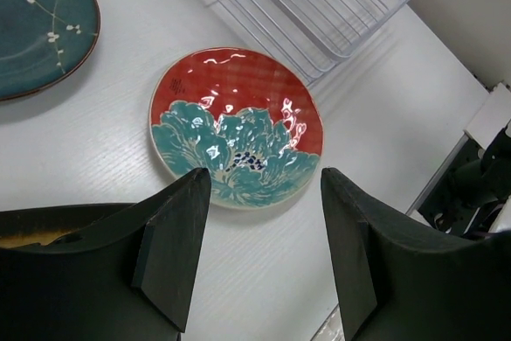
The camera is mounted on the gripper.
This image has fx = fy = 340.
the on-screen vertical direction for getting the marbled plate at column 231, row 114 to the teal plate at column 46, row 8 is up
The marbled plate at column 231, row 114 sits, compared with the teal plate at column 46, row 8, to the right in the photo.
